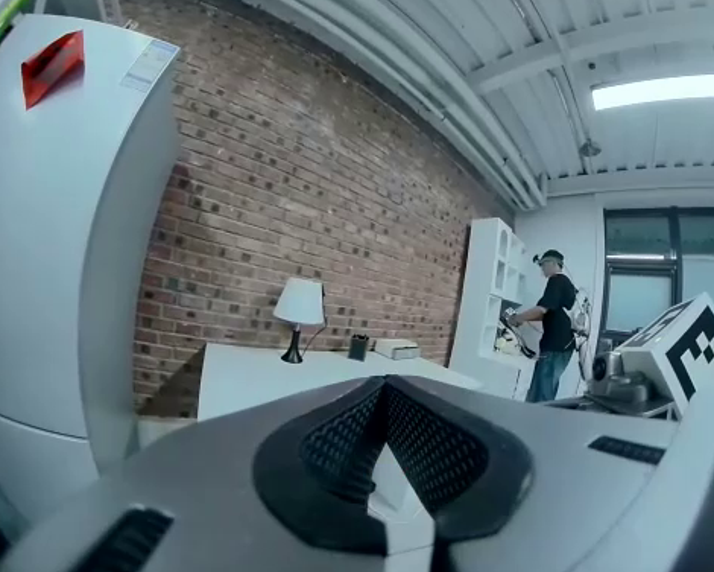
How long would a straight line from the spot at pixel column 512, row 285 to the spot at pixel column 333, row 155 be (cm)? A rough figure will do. 206 cm
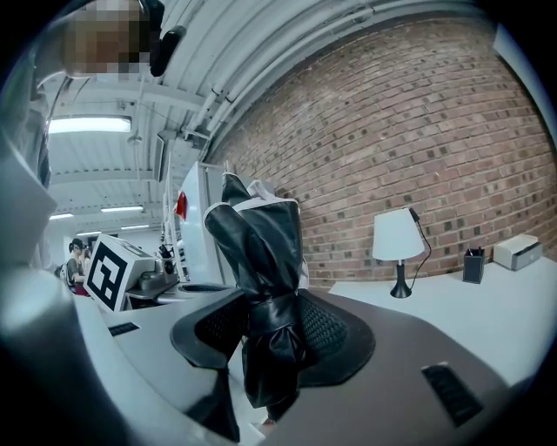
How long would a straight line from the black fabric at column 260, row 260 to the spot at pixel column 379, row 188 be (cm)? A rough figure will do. 75 cm
